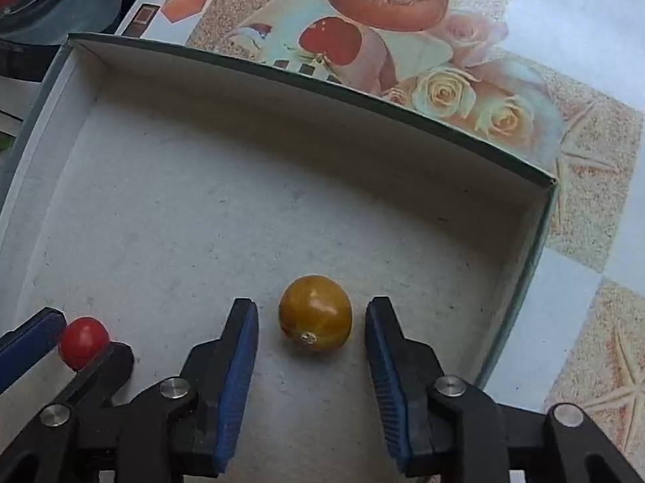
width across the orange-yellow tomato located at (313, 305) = 21mm.
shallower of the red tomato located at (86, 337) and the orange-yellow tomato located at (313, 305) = The orange-yellow tomato.
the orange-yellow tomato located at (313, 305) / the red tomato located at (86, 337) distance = 97mm.
